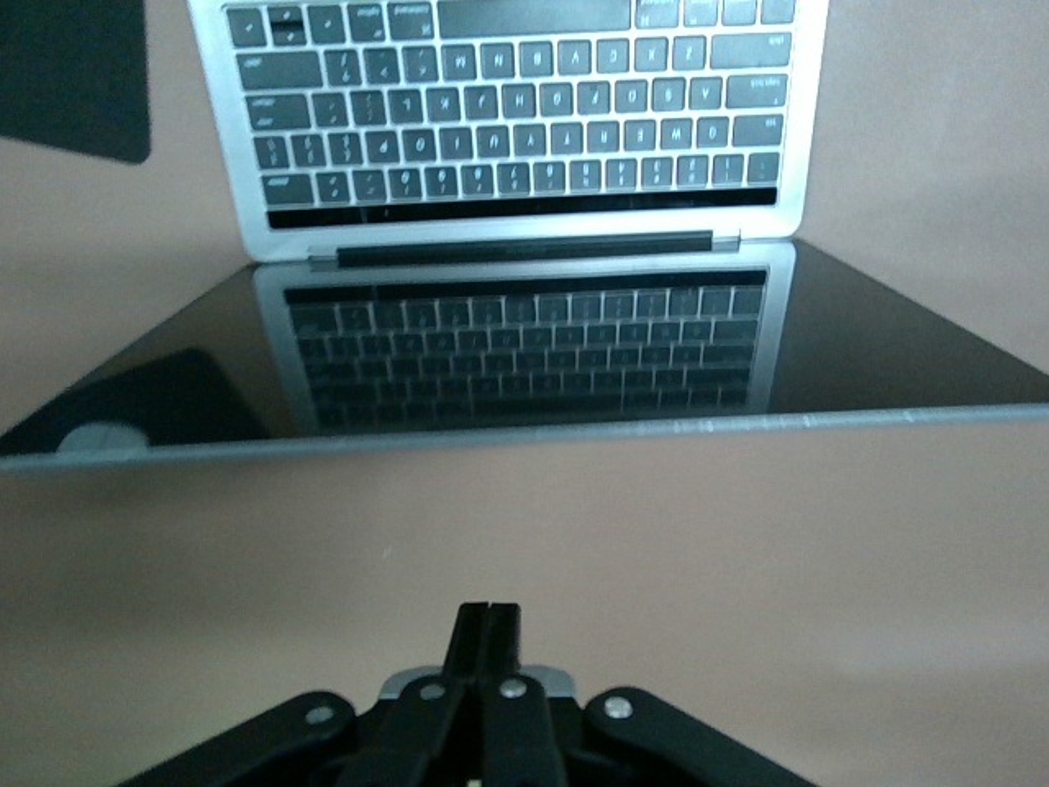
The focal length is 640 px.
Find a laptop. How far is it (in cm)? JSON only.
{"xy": [518, 212], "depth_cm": 34.0}
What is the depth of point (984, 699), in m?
0.51
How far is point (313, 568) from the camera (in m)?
0.43
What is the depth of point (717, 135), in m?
0.33
